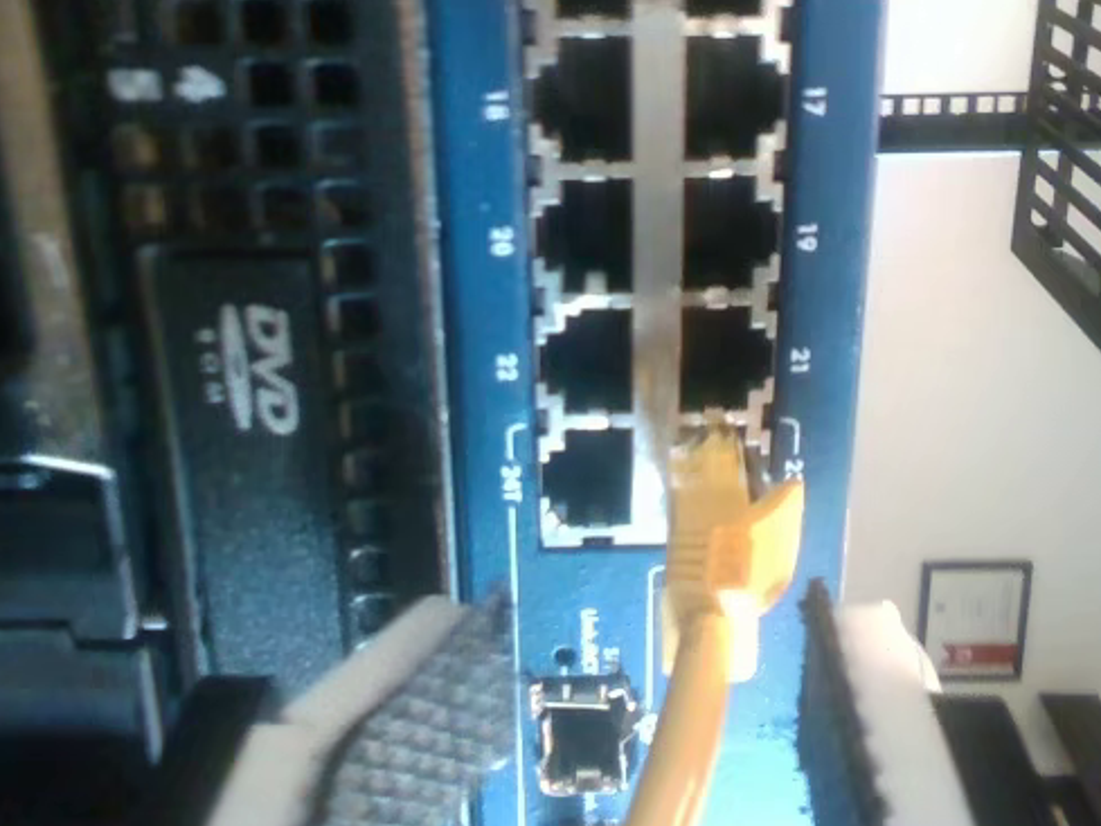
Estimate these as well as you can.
**The port seen at 586,712: how wide, in m?**
0.011 m.

**How far into the scene is the port seen at 586,712, counting from the camera?
[a] 0.162 m
[b] 0.087 m
[c] 0.301 m
[d] 0.047 m**
a

